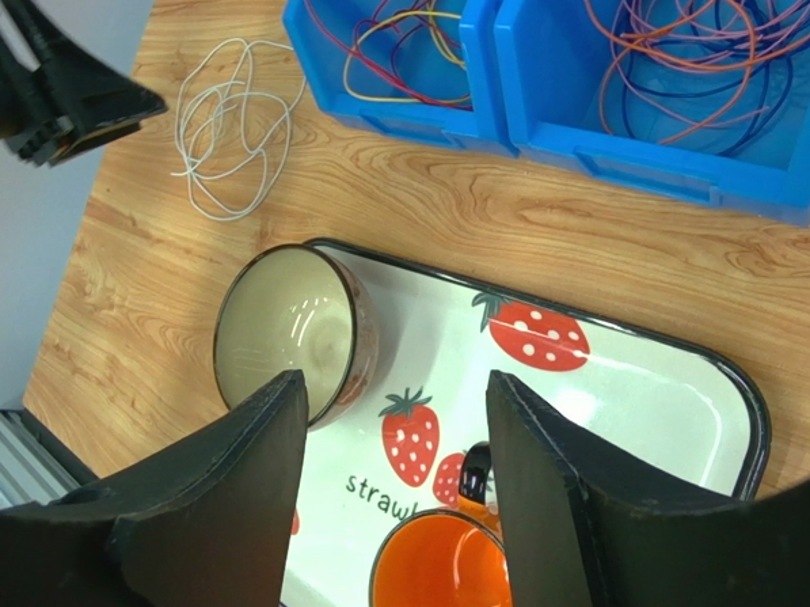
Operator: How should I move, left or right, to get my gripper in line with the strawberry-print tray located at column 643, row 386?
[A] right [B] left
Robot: [A] right
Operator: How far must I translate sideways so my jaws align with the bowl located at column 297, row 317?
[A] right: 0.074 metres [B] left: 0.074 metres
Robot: [B] left: 0.074 metres
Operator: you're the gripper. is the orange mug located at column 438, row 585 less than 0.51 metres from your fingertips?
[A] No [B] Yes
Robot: [B] Yes
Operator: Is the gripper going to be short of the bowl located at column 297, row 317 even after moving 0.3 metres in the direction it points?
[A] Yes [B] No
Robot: [B] No
